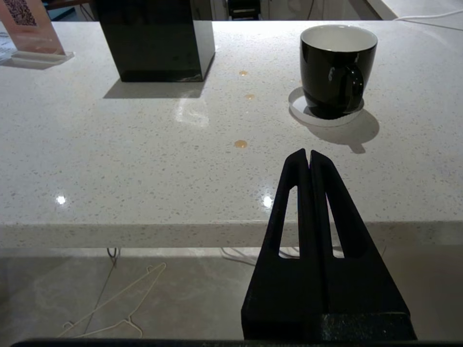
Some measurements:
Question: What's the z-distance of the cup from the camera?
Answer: 34.6 cm

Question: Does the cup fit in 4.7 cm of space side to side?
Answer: no

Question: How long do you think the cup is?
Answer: 12.0 cm

